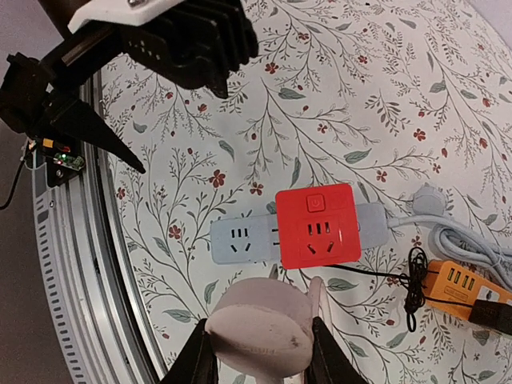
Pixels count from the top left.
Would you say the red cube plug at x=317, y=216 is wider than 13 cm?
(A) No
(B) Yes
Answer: (A)
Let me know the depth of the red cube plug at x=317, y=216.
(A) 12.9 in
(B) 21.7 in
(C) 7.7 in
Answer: (C)
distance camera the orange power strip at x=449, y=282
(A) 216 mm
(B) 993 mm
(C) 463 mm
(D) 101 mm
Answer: (A)
